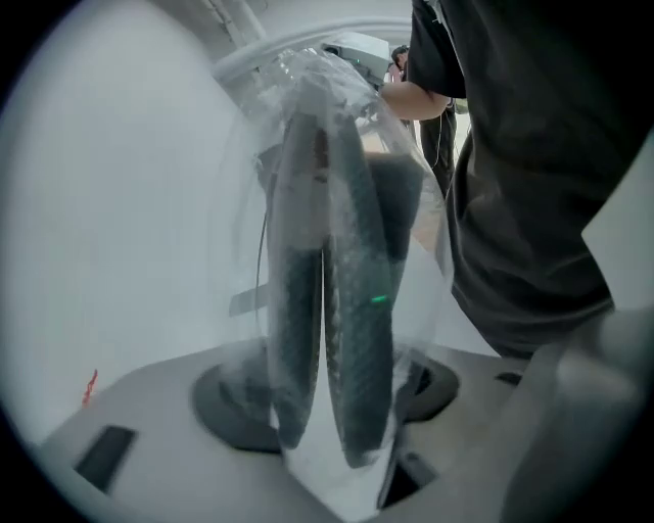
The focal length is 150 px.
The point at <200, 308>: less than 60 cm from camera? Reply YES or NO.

YES

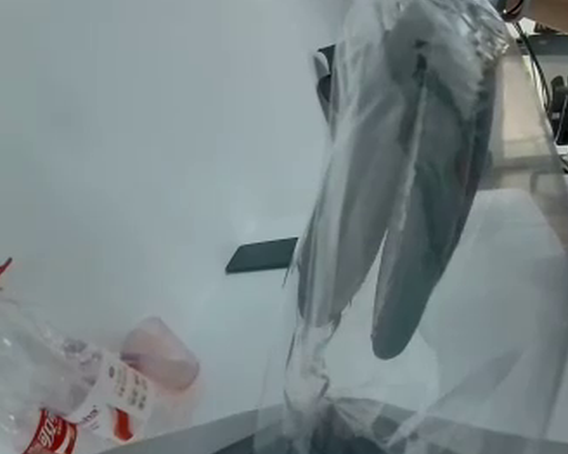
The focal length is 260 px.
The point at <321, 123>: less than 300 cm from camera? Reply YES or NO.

YES

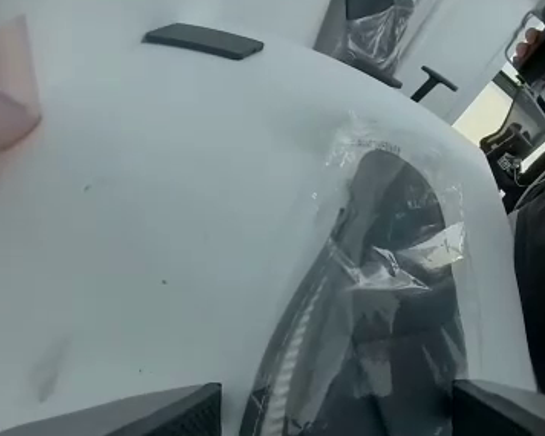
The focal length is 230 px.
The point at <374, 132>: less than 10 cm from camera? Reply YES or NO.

NO

